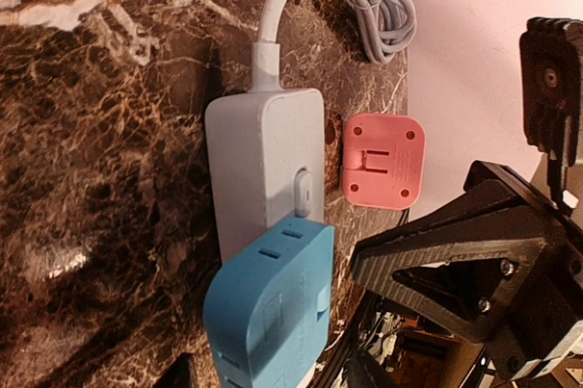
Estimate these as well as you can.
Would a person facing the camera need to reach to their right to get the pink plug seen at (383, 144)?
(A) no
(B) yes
A
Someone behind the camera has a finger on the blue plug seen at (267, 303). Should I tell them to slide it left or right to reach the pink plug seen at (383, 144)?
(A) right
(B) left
A
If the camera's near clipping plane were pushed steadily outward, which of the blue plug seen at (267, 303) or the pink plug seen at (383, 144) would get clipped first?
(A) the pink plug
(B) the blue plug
B
